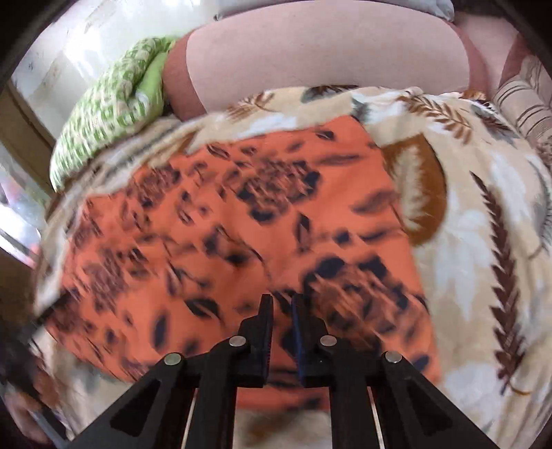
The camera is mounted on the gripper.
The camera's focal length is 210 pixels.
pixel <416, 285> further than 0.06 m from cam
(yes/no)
Yes
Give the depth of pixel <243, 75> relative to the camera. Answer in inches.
12.2
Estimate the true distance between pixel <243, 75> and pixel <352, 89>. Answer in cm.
20.7
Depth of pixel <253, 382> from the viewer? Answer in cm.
6.2
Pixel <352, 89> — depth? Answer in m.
0.282
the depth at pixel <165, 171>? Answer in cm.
23.6
